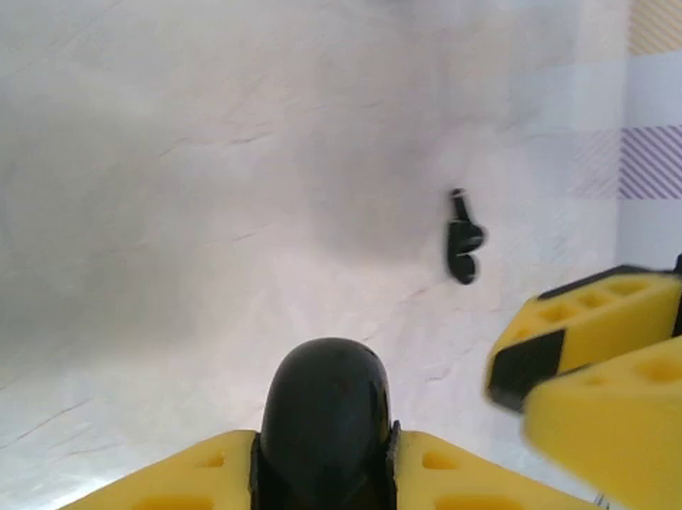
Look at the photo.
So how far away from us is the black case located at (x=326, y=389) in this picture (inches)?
3 in
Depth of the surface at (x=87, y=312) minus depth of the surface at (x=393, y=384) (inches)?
-5 in
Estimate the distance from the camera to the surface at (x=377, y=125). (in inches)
8 in
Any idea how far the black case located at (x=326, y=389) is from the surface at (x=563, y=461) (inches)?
3 in
